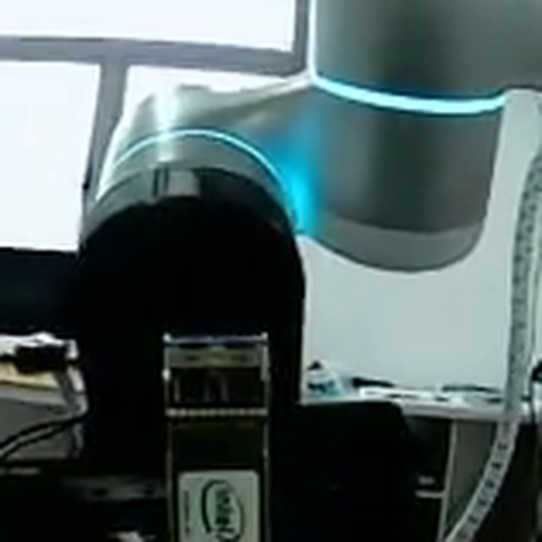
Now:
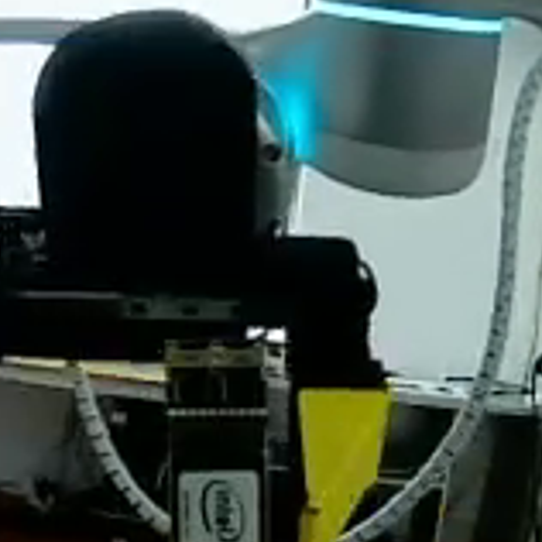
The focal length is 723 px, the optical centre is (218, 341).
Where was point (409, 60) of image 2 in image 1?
moved
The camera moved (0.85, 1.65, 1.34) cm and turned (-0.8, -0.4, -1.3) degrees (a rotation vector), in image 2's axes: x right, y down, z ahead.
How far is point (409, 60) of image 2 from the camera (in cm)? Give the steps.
In image 1: it moved, so can't triangulate
Estimated depth ≈ 30.5 cm
